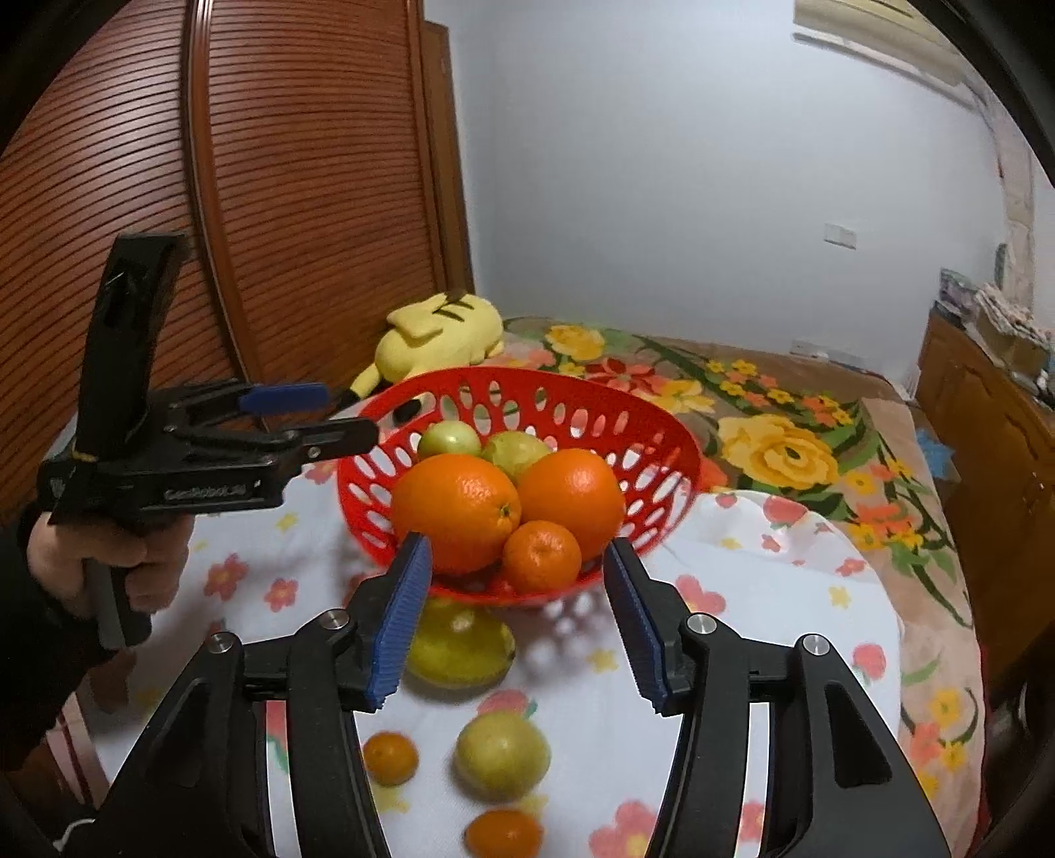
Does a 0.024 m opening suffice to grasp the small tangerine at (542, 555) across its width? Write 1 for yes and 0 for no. 0
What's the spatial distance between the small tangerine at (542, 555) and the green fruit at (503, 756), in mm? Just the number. 112
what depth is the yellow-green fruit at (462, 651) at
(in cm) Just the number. 19.8
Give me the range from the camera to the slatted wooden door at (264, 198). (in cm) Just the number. 62.6
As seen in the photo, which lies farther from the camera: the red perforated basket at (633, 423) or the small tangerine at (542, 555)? red perforated basket
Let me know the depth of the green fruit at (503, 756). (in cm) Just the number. 14.6
